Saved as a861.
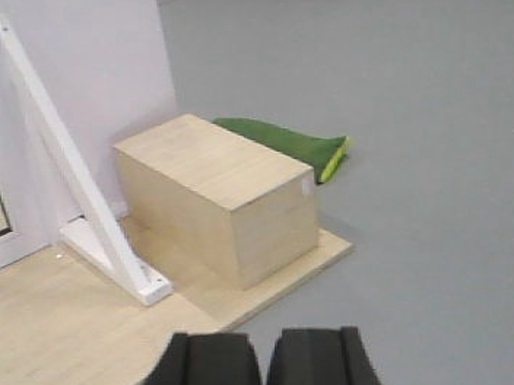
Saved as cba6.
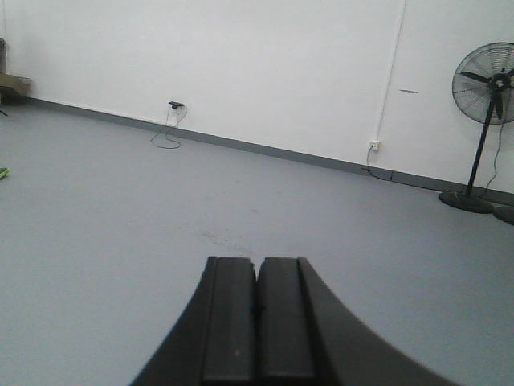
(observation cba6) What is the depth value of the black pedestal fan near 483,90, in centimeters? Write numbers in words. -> three hundred twenty-three centimetres
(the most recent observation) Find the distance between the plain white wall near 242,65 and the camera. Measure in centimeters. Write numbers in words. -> three hundred ninety-two centimetres
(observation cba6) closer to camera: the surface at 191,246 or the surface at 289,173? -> the surface at 191,246
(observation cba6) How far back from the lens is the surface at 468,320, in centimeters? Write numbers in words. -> one hundred seventy-five centimetres
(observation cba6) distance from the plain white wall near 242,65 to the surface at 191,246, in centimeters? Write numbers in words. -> two hundred thirty-six centimetres
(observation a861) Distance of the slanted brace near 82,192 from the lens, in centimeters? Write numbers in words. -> one hundred fifty-seven centimetres
